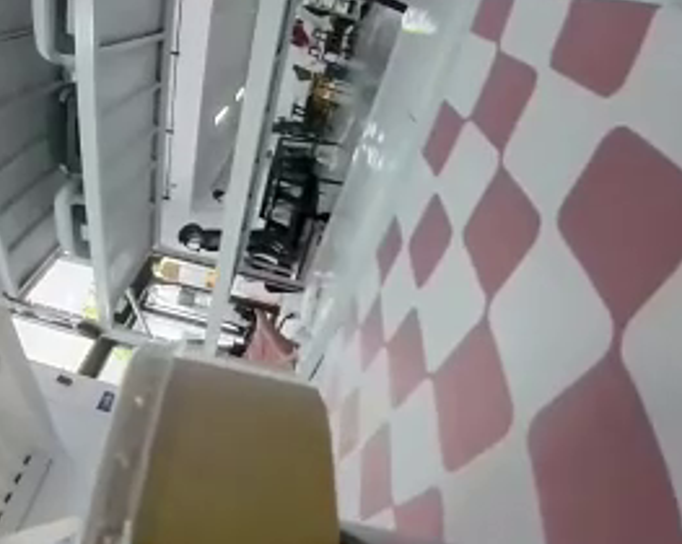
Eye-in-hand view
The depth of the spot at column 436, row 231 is 390 mm.
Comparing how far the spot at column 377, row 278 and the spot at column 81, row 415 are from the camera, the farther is the spot at column 81, row 415.
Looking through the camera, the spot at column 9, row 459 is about 2716 mm away.
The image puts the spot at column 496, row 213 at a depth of 297 mm.
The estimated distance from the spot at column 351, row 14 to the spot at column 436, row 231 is 6958 mm.
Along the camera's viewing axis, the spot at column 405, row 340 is 390 mm out.
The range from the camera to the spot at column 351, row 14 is 6006 mm.
